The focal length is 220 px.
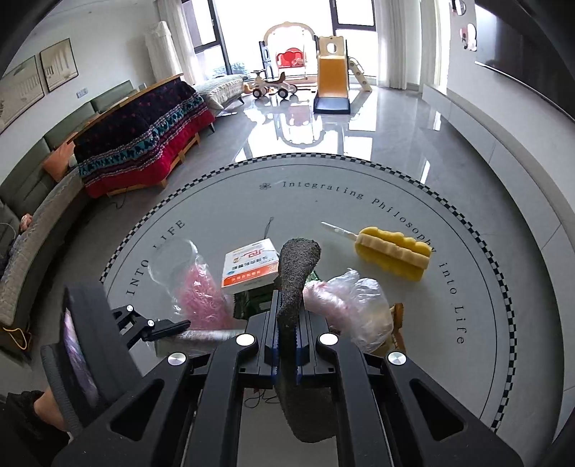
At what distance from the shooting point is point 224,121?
197.6 centimetres

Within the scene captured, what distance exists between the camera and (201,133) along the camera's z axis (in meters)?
1.791

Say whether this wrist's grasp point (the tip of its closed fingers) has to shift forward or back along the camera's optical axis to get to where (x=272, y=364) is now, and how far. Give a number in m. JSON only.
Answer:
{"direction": "back", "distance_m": 0.055}

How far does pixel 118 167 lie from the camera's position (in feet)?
3.621

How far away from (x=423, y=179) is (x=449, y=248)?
101.3cm

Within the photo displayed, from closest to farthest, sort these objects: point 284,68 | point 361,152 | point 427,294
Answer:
point 427,294 → point 361,152 → point 284,68

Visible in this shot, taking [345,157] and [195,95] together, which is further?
[195,95]

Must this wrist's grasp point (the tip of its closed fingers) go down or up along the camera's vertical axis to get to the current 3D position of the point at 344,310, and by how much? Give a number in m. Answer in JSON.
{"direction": "down", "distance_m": 0.026}

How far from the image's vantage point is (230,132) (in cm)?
175.6

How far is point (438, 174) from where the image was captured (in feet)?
3.601

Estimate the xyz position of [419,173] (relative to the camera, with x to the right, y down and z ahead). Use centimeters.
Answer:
(79.6, -41.6, 111.3)

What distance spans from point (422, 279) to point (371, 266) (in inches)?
3.23

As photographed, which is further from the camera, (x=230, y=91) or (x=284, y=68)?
(x=284, y=68)

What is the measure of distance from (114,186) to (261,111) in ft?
5.306

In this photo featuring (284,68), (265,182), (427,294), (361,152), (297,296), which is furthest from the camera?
(284,68)

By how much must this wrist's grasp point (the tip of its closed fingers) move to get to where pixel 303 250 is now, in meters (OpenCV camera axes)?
(0.008, -0.032, 0.000)

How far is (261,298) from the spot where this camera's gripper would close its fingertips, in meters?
0.122

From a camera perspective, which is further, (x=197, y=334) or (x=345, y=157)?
(x=345, y=157)

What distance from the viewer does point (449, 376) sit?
0.600 feet

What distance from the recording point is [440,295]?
10.01 inches

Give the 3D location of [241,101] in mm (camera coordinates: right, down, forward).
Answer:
(-568, -1747, 2294)

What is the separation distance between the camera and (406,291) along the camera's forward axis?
269 millimetres

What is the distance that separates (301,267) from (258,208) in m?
0.302

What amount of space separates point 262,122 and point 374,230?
190.4 cm

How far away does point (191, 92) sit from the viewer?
134.5 centimetres

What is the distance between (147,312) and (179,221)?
198 mm

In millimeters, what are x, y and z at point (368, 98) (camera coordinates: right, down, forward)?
(964, -1717, 2092)
